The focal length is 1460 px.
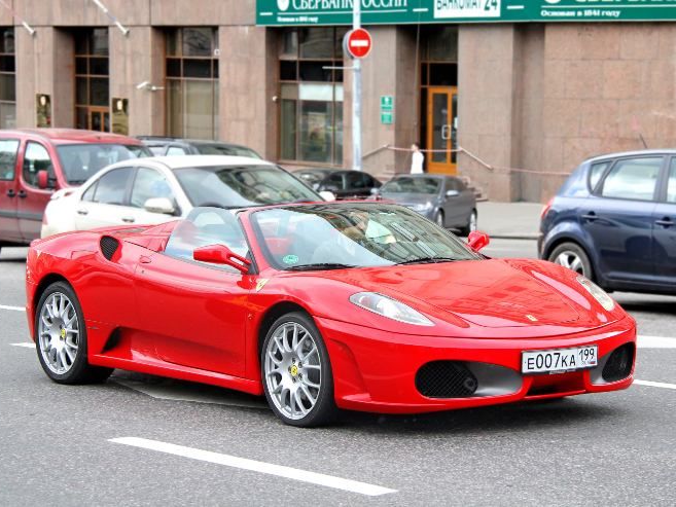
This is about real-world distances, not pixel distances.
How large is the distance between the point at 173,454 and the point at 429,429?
4.68 feet

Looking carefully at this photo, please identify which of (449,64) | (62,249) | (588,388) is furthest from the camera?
(449,64)

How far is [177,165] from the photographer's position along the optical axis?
1517cm

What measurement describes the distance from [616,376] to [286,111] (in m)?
34.4

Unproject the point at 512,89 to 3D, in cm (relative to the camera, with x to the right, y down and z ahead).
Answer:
(436, -408, 3633)

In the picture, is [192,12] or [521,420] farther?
[192,12]

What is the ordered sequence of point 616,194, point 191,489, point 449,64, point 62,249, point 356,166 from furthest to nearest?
point 449,64 → point 356,166 → point 616,194 → point 62,249 → point 191,489

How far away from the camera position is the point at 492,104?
36765 mm

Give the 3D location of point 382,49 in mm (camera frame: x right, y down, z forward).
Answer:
(1180, -5434, 38849)

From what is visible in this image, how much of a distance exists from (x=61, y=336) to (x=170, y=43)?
1411 inches

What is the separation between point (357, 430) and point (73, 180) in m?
12.0

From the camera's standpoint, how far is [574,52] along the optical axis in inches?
1380

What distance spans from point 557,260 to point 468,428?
22.3ft

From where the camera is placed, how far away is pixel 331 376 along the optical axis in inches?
301

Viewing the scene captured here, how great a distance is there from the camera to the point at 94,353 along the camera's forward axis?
30.8 ft

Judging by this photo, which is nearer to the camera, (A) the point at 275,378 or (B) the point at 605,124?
(A) the point at 275,378

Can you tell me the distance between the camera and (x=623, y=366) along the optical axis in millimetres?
8084

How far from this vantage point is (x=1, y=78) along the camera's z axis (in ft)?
165

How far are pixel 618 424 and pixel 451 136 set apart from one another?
103ft

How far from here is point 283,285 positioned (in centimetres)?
805

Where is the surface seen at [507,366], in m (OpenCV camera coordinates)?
(0.87, 0.58, 7.47)

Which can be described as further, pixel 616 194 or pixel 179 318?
pixel 616 194

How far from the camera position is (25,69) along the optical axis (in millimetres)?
48429
